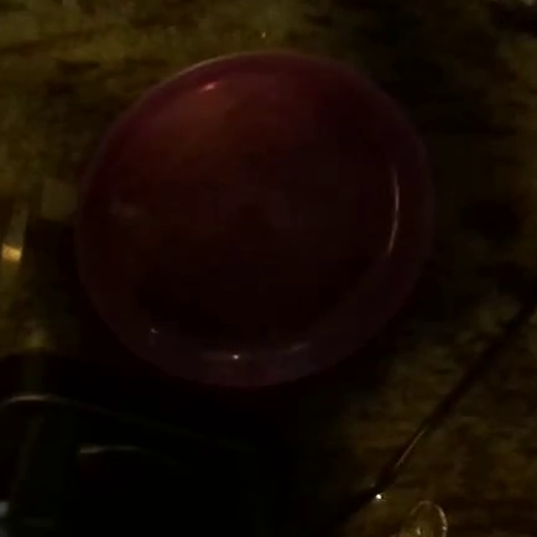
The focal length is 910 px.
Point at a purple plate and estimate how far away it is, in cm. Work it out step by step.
Pixel: (257, 217)
Edges: (76, 253), (429, 187)
Span in the image = sqrt((429 - 76)**2 + (253 - 187)**2) = 359 px
Physical span ~ 19.0 cm
Depth = focal length * physical span / span in the image = 910 * 19.0 / 359 = 48.2 cm
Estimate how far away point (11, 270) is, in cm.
50.4
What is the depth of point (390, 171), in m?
0.477
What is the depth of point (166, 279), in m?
0.505
